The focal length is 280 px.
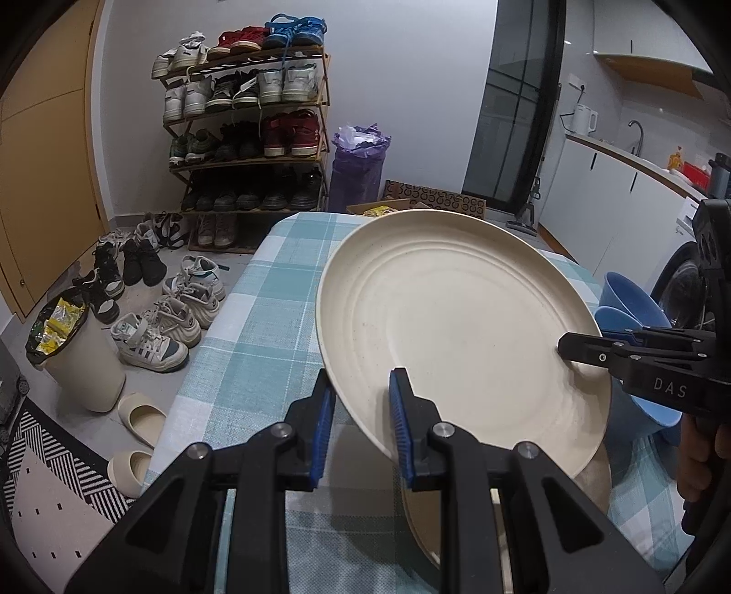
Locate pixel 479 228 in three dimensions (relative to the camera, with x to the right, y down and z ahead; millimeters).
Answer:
(92, -60, 204)

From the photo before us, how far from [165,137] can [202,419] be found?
5.129 feet

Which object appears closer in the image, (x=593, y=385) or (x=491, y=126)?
(x=593, y=385)

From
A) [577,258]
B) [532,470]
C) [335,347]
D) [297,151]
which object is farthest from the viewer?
[577,258]

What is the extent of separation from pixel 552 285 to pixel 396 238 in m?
0.131

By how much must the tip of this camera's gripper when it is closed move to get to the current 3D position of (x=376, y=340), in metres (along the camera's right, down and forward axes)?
(0.007, -0.016, 0.015)

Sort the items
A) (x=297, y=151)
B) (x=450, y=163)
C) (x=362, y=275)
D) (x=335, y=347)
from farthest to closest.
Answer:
(x=450, y=163)
(x=297, y=151)
(x=362, y=275)
(x=335, y=347)

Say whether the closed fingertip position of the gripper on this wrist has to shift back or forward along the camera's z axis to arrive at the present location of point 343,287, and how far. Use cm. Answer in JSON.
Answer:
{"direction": "forward", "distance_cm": 1.9}

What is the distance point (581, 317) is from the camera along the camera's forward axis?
0.165 metres

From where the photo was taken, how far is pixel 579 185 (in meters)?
1.344

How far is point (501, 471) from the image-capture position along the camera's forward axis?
0.063m

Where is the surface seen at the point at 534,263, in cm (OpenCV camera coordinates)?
(13.8, -3.2, 19.5)

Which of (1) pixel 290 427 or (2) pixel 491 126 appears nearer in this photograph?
(1) pixel 290 427

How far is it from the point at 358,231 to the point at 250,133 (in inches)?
41.02

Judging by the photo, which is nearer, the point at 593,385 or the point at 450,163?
the point at 593,385

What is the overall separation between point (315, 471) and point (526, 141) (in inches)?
87.68

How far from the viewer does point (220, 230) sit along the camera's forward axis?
44.87 inches

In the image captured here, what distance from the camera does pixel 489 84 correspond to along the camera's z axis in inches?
50.65

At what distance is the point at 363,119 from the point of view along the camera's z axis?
0.997 m

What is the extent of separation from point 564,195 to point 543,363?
6.776 feet

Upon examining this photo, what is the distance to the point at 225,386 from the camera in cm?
21.9

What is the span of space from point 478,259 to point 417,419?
153 mm

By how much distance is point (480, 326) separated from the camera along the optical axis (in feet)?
0.544

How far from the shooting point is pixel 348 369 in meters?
0.123

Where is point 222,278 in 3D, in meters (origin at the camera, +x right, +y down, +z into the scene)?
(-0.563, -0.100, 1.021)

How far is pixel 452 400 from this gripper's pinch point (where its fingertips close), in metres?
0.048

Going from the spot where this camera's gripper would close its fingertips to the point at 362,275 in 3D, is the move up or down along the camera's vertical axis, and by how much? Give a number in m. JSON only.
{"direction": "up", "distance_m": 0.051}
